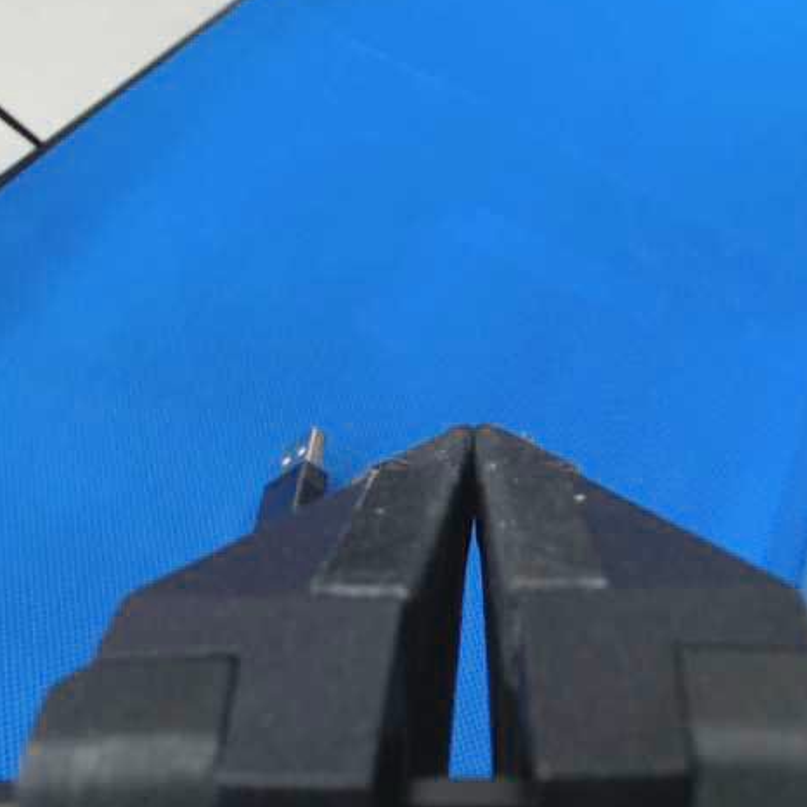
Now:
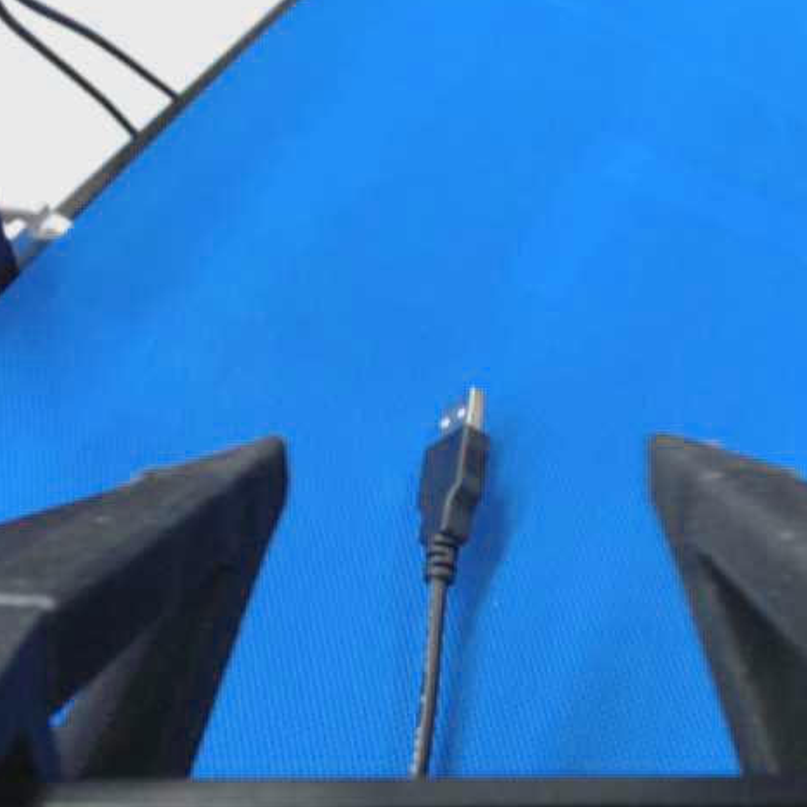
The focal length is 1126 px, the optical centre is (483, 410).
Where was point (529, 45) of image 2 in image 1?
[391, 115]
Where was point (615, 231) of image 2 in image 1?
[464, 288]
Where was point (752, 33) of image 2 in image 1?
[604, 116]
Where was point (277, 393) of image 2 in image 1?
[119, 428]
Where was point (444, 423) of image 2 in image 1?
[285, 461]
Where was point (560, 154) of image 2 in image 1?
[415, 216]
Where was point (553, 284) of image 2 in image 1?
[401, 335]
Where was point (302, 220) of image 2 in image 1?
[157, 265]
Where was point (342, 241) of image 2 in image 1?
[195, 286]
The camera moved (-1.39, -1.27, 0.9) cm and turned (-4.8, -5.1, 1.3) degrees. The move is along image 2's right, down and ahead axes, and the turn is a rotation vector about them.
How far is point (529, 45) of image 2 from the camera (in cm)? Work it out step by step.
In image 1: (391, 115)
Lens distortion: small
With the camera's turn undone = (391, 115) rotated by (4.8, 5.1, -1.3) degrees = (483, 14)
Parallax in x = 483 − 529 = -46 px
Pixels from centre = 483 − 483 = 0 px
Depth = (focal length × move right − pixels from centre × move ahead) / parallax = (1126 × (-1.39) − 0 × 0.9) / (-46) = (-1565.14 − 0) / (-46) = -1565.14 / (-46) = 34.0 cm
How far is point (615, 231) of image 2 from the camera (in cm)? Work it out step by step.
In image 1: (464, 288)
Lens distortion: small
With the camera's turn undone = (464, 288) rotated by (4.8, 5.1, -1.3) degrees = (561, 190)
Parallax in x = 561 − 615 = -54 px
Pixels from centre = 561 − 483 = 78 px
Depth = (focal length × move right − pixels from centre × move ahead) / parallax = (1126 × (-1.39) − 78 × 0.9) / (-54) = (-1565.14 − 70.2) / (-54) = -1635.34 / (-54) = 30.3 cm
